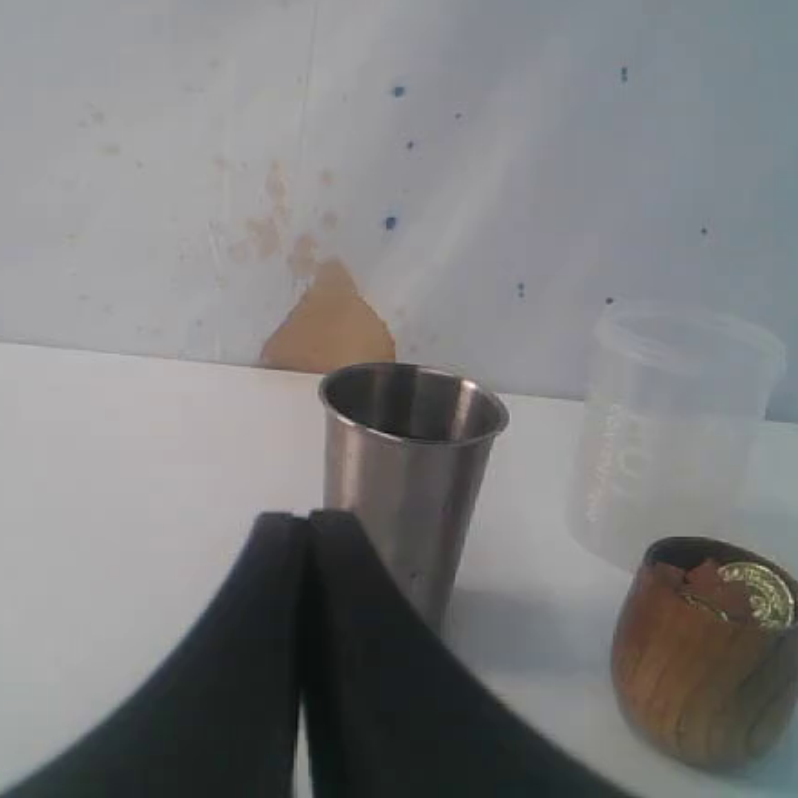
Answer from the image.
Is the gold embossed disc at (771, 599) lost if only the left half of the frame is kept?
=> Yes
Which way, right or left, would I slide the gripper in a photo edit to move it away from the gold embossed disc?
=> Left
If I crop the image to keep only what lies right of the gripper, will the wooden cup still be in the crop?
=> Yes
